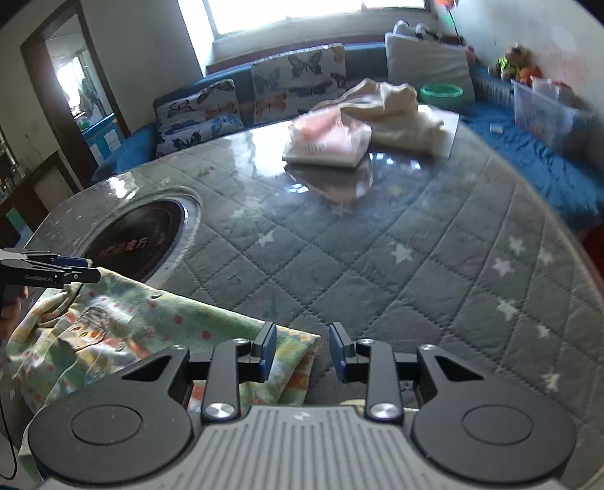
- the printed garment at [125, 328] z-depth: 24 cm.
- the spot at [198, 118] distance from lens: 158 cm.
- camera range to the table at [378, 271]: 24 cm.
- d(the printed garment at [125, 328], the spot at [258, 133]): 47 cm.
